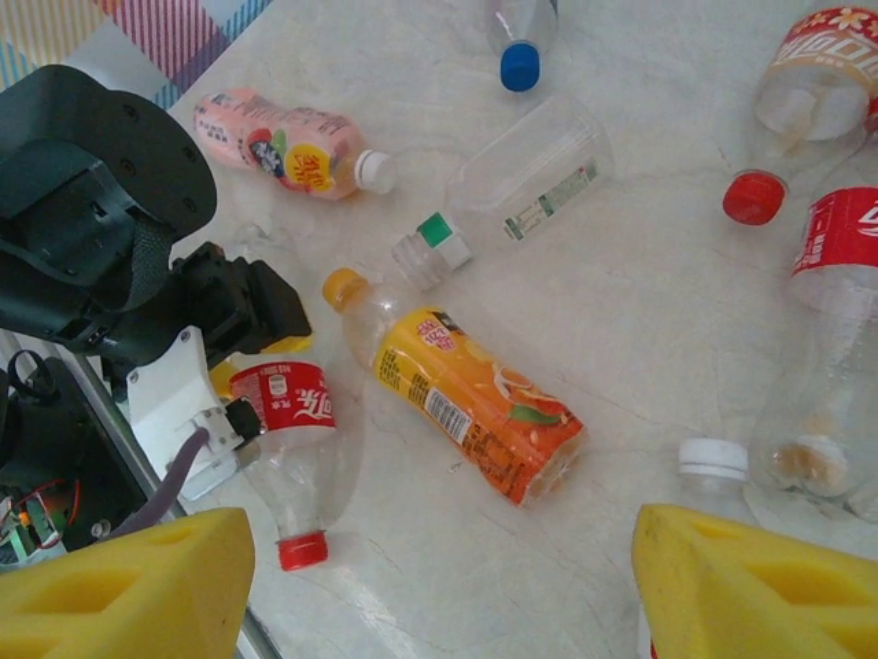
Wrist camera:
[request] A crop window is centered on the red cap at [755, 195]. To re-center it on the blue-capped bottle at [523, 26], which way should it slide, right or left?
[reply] Left
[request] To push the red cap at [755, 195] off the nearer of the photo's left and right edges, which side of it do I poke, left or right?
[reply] Left
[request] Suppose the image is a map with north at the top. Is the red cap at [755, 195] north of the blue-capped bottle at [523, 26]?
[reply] No
